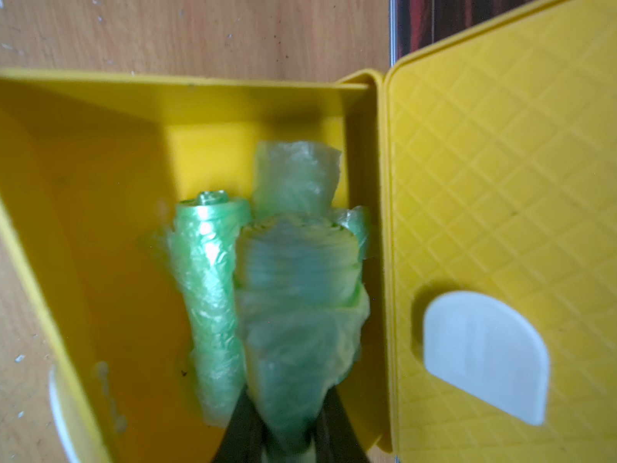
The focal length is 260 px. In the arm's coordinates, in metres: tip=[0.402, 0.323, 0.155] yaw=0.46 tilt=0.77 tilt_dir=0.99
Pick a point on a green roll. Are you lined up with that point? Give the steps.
Green roll: at (210, 219)
Where the gripper would land if lowered vertically: (237, 342)
Offset right in the image ≈ -0.011 m
Offset up in the image ≈ 0.052 m
Image right, in the arm's axes = (cos(yaw), sin(yaw)) = (cos(0.46), sin(0.46)) = (0.896, 0.444)
Image up, in the arm's axes = (-sin(yaw), cos(yaw)) = (-0.444, 0.896)
Move = offset right × image right + offset up × image up = -0.011 × (0.896, 0.444) + 0.052 × (-0.444, 0.896) = (-0.033, 0.042) m
Goal = tip + move = (0.402, 0.323) + (-0.033, 0.042) = (0.369, 0.365) m
Length of the move = √((-0.033)² + 0.042²) = 0.053 m
Lined up (within 0.02 m)? 0.053 ≥ 0.02, so no
